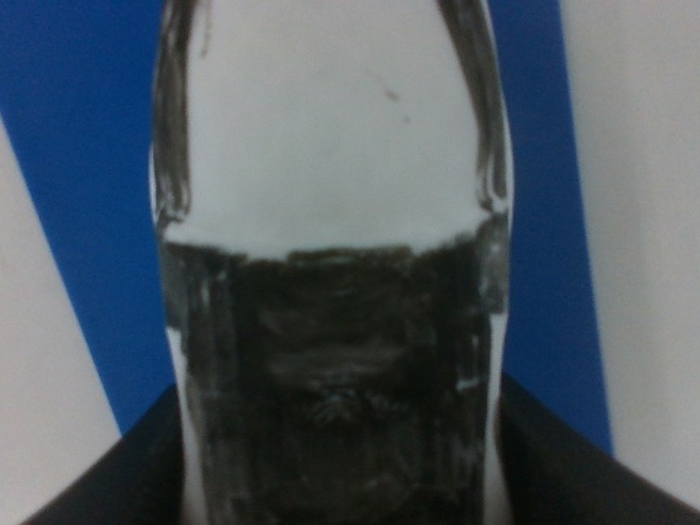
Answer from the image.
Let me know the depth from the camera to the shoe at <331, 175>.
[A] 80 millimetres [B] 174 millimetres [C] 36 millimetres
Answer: A
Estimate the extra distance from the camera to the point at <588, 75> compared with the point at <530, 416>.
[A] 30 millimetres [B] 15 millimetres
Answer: A
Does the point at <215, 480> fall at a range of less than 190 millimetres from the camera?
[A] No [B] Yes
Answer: B
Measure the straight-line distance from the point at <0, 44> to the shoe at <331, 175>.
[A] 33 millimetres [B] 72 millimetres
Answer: B
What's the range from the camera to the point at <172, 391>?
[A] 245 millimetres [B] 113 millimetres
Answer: B
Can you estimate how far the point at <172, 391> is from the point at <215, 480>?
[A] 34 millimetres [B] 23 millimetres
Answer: A
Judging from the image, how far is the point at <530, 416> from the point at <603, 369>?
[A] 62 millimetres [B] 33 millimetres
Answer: A
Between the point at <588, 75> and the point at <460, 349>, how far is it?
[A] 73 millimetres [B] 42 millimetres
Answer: A
